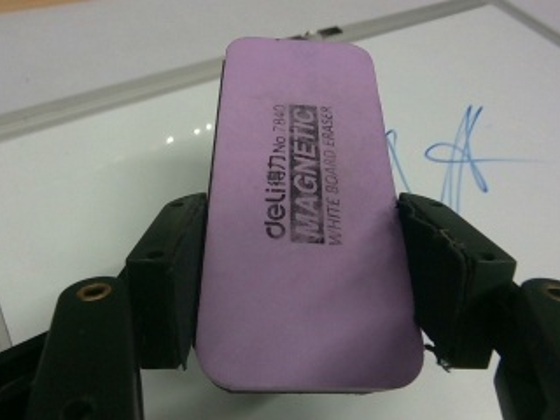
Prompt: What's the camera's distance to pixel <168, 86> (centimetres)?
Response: Its depth is about 21.5 cm.

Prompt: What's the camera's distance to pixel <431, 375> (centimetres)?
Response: Its depth is about 14.9 cm.

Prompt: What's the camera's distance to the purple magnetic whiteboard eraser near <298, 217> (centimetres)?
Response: Its depth is about 9.3 cm.

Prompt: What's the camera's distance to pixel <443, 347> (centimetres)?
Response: Its depth is about 7.8 cm.

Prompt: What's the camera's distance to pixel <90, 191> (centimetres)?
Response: Its depth is about 16.8 cm.

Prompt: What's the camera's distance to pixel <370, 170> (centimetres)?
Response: Its depth is about 10.2 cm.

